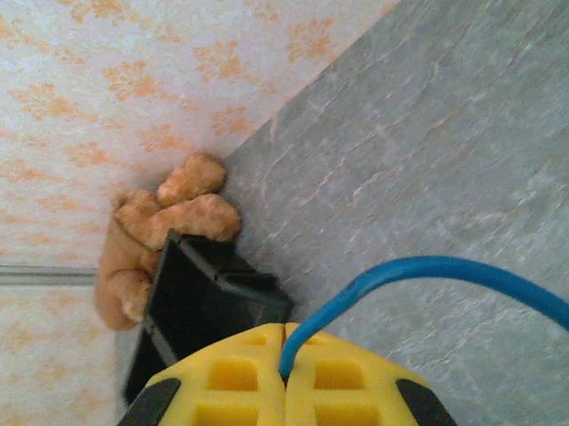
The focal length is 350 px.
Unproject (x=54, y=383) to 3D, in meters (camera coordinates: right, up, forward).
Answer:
(-0.449, -0.333, 0.682)

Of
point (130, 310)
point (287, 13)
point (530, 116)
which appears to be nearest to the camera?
point (530, 116)

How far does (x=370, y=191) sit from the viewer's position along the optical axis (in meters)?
0.318

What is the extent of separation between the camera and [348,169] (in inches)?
13.42

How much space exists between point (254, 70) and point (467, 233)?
10.55 inches

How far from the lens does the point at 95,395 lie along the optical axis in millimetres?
718

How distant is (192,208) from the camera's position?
435mm

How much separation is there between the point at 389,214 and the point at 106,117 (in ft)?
1.080

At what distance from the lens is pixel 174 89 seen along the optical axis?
0.381 meters

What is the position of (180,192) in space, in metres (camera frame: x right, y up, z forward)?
(-0.139, 0.028, 0.469)

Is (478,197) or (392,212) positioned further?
(392,212)

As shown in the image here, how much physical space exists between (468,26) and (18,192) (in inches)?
22.71

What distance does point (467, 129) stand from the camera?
0.863 ft

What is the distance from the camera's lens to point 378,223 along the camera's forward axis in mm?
308

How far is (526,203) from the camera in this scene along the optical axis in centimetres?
22.9

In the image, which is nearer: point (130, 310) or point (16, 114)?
point (16, 114)

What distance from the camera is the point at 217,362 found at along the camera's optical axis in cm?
7.1

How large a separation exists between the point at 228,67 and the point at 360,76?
0.455 feet

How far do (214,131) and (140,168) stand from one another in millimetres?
127

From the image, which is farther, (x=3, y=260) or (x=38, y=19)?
(x=3, y=260)

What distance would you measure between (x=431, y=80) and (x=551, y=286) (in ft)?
0.588

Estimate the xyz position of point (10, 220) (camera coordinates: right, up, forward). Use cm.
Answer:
(-43.2, -1.1, 55.0)

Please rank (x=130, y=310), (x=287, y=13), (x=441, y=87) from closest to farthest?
(x=441, y=87)
(x=287, y=13)
(x=130, y=310)
